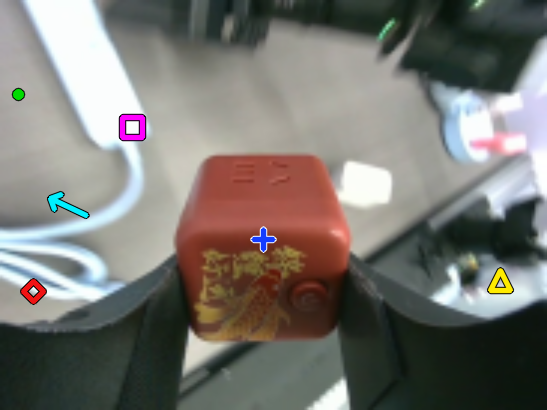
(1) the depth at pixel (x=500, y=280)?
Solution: 615 mm
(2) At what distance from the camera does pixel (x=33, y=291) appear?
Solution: 253 mm
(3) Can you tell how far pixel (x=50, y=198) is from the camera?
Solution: 265 mm
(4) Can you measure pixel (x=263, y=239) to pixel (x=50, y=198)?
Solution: 240 mm
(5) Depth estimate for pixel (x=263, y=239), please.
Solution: 101 mm
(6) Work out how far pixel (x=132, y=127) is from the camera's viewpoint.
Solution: 286 mm
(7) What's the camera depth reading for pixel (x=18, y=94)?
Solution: 255 mm
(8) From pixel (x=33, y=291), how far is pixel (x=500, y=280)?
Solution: 706 mm
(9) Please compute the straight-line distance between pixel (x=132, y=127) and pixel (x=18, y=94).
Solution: 83 mm
